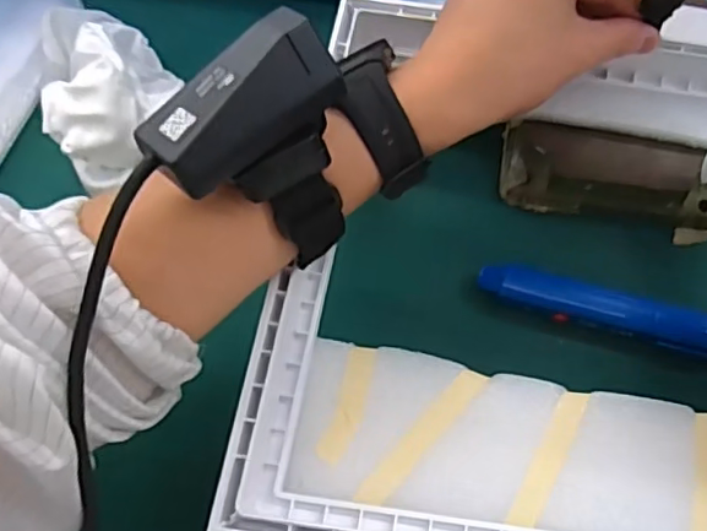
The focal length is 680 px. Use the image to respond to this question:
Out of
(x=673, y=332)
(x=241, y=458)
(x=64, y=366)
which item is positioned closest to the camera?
(x=64, y=366)

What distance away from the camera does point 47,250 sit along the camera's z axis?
24.7cm

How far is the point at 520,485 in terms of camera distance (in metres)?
0.30

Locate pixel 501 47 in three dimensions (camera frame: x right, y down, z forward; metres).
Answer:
(0.064, -0.093, 0.287)

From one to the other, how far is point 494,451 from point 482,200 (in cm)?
14.9

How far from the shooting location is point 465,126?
0.30 meters

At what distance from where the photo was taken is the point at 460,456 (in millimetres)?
306

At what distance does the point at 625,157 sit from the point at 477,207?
0.283ft

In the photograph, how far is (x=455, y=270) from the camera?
1.224 ft

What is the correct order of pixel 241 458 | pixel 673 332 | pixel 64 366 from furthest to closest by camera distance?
pixel 673 332, pixel 241 458, pixel 64 366

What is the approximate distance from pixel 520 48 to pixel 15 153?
0.30m

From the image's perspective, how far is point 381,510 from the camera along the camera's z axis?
294 mm

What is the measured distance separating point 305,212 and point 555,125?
6.50 inches

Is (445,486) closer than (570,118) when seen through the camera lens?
Yes

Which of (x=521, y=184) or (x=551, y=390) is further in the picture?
(x=521, y=184)

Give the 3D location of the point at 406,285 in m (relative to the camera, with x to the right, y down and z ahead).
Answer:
(0.030, 0.011, 0.365)

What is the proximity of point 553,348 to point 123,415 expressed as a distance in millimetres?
205

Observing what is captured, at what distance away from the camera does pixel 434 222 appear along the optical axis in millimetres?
381

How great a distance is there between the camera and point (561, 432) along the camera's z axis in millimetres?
299

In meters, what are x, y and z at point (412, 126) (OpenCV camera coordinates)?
(0.026, -0.057, 0.284)

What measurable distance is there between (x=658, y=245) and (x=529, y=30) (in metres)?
0.15

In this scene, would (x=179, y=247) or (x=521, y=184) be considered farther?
(x=521, y=184)

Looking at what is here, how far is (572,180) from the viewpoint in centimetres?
36.1
